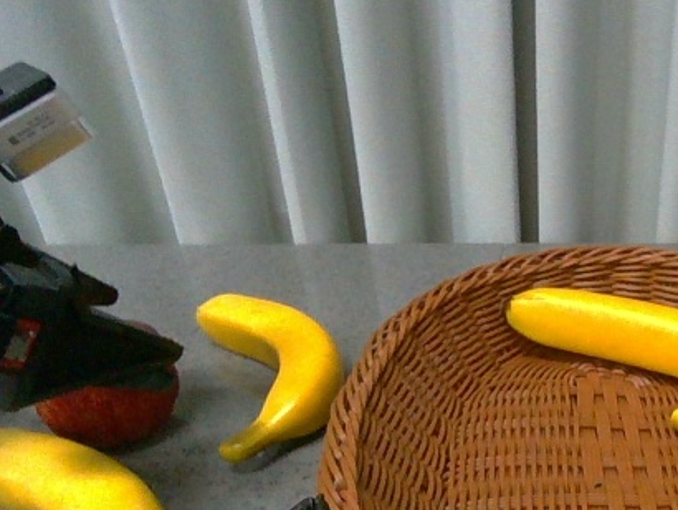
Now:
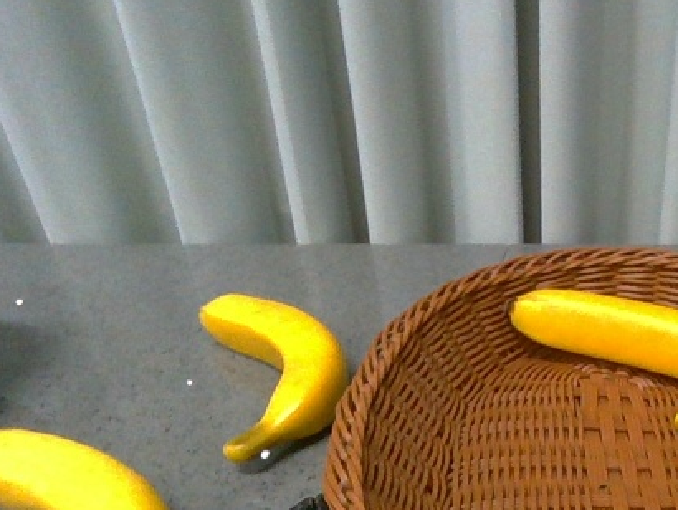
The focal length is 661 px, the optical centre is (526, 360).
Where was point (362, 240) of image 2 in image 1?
[360, 240]
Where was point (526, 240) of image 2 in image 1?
[523, 239]
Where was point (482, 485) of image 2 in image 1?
[477, 484]
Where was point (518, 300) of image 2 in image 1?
[514, 299]
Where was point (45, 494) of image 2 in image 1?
[40, 494]
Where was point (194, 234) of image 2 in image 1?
[191, 234]
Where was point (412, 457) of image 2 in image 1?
[407, 456]
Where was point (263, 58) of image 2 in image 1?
[259, 58]
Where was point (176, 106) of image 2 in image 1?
[172, 106]
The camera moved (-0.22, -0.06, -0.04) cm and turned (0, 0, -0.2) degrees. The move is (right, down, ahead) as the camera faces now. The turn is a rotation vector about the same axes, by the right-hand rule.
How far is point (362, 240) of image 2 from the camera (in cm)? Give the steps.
Same point in image 1: (360, 240)
Lens distortion: small
Without the rotation = (360, 240) rotated by (0, 0, 0.2) degrees = (360, 239)
Disparity in x = 360 − 362 = -2 px, too small to triangulate
Depth by eye ≈ 69.9 cm
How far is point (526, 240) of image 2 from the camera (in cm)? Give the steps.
Same point in image 1: (523, 239)
Lens distortion: small
Without the rotation = (523, 239) rotated by (0, 0, 0.2) degrees = (523, 239)
Disparity in x = 523 − 526 = -3 px, too small to triangulate
Depth by eye ≈ 67.9 cm
